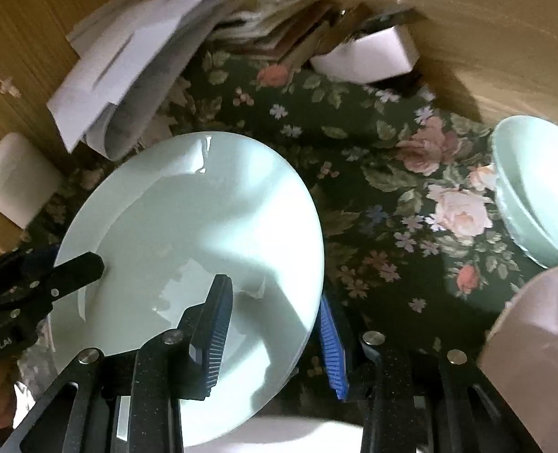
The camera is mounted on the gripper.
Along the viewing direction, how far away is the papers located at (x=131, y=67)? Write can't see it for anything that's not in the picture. approximately 0.136 m
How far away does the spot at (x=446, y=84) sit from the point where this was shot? approximately 0.202 m
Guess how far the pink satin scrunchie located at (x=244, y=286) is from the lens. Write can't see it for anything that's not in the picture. can't see it
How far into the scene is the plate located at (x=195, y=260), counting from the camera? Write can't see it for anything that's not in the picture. approximately 0.139 m
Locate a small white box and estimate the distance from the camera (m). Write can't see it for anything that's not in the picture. (x=369, y=54), 0.157 m
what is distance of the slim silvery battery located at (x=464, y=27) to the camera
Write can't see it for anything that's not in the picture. can't see it
